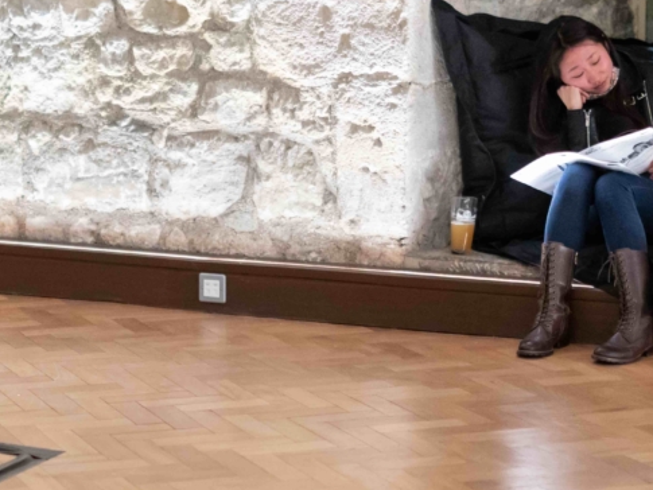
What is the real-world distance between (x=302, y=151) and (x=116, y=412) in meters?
1.51

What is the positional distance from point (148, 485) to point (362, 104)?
81.1 inches

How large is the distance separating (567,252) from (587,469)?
1248 millimetres

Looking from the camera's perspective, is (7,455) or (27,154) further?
(27,154)

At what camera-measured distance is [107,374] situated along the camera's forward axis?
465 centimetres

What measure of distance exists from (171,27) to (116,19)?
21cm

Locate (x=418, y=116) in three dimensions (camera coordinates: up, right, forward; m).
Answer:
(0.40, 0.28, 5.34)

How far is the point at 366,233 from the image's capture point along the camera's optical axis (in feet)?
17.8

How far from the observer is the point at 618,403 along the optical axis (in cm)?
437

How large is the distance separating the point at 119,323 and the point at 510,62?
148 centimetres

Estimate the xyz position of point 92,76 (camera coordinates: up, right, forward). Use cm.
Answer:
(57, -78, 573)

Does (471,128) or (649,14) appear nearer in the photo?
(471,128)

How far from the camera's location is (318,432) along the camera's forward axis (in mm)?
4051

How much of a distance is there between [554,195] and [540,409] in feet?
2.78

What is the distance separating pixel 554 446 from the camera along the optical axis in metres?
3.94

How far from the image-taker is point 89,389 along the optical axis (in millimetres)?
4476

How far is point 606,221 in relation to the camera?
482 centimetres

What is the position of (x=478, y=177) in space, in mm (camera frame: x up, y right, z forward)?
(218, 486, 5529)

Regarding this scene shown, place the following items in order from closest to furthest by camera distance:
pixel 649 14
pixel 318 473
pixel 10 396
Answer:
1. pixel 318 473
2. pixel 10 396
3. pixel 649 14

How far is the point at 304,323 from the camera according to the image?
17.8 ft

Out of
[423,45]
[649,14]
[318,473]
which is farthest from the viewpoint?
[649,14]

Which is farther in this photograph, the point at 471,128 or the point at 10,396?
the point at 471,128

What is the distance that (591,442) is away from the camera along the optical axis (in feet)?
13.1
